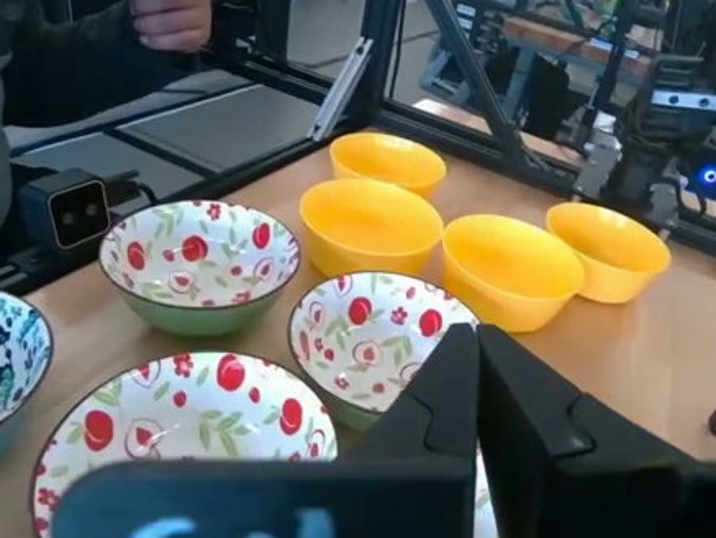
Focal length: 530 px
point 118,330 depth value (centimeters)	40
